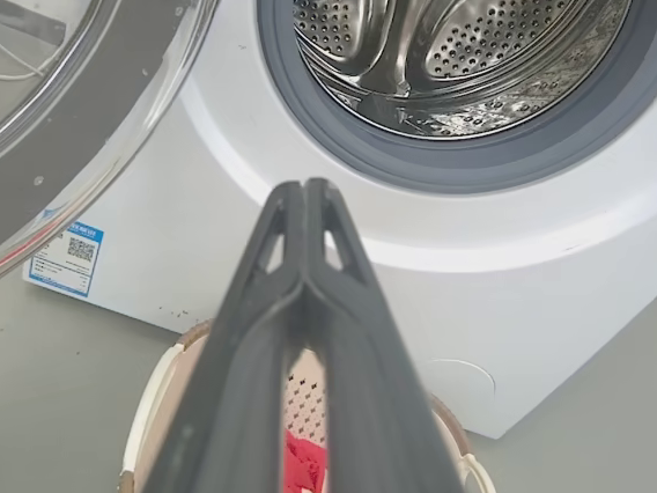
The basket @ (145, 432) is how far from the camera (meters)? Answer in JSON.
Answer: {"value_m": 0.443}
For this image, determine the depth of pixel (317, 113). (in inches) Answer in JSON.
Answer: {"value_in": 19.7}
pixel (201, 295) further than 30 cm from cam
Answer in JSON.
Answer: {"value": true}
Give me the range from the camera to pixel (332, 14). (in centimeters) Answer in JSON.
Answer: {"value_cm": 80.0}
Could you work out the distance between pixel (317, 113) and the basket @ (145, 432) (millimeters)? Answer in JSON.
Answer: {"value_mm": 292}
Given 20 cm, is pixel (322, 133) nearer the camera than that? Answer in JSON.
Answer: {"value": false}
